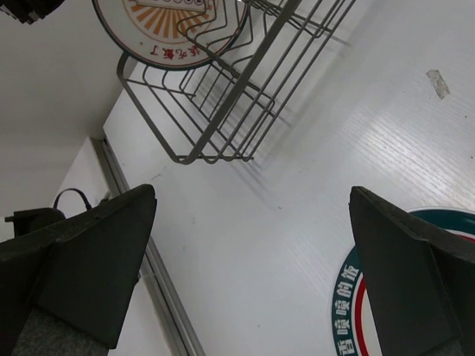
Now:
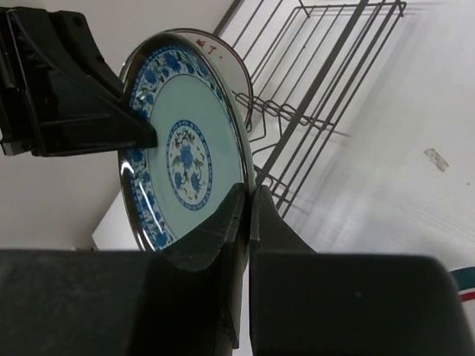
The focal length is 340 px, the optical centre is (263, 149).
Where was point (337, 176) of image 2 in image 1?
[328, 91]
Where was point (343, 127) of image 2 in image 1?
[343, 33]
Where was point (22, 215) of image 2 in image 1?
[32, 108]
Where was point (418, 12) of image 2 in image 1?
out of view
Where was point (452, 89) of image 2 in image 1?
out of view
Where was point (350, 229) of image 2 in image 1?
[332, 151]
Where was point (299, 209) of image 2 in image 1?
[286, 123]
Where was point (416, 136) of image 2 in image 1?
[422, 52]
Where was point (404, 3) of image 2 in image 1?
out of view
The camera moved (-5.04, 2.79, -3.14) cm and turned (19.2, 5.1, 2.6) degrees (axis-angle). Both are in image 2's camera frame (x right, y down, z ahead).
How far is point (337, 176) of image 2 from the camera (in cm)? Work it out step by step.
Same point in image 1: (328, 91)
Lens distortion: small
Corrected for the turn = (328, 91) rotated by (-19.2, -5.1, -2.6) degrees = (297, 204)
Disparity in x = 297 - 337 = -40 px
Pixels from centre = 297 - 263 = 34 px
Depth = (focal length * move right - pixels from centre * move ahead) / disparity = (340 * (-5.04) - 34 * (-3.14)) / (-40) = (-1713.6 - (-106.76)) / (-40) = -1606.84 / (-40) = 40.2 cm
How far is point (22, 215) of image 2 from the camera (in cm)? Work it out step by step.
Same point in image 1: (32, 108)
Lens distortion: too large to triangulate
Depth ~ 62.6 cm
